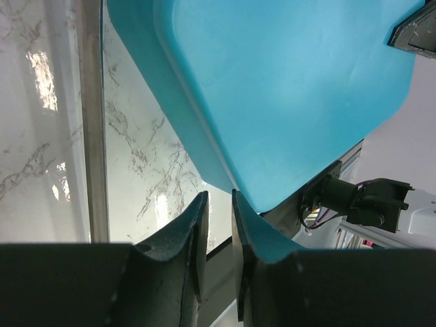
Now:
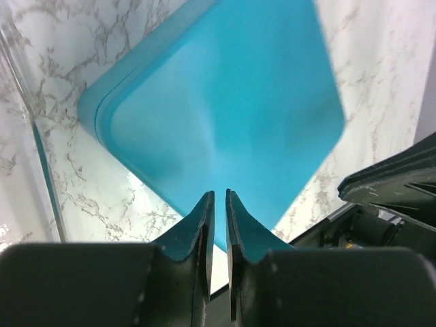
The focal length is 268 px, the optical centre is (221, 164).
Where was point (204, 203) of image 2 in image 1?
on the gripper
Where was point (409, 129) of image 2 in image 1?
hidden
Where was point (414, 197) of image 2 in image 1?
out of view
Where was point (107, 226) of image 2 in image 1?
[133, 152]
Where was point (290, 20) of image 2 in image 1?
out of view
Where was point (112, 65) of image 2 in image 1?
out of view
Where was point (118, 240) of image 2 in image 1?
[141, 171]
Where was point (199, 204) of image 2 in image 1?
on the gripper
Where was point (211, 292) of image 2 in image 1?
[214, 247]
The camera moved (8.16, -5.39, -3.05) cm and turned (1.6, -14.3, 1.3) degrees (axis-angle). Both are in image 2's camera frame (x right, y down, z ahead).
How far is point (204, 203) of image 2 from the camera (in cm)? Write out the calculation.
Same point in image 1: it moves with the camera, so can't triangulate
Depth by eye: about 12.3 cm
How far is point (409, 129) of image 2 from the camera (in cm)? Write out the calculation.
Same point in image 1: hidden, so can't triangulate
Depth by eye: about 56.6 cm
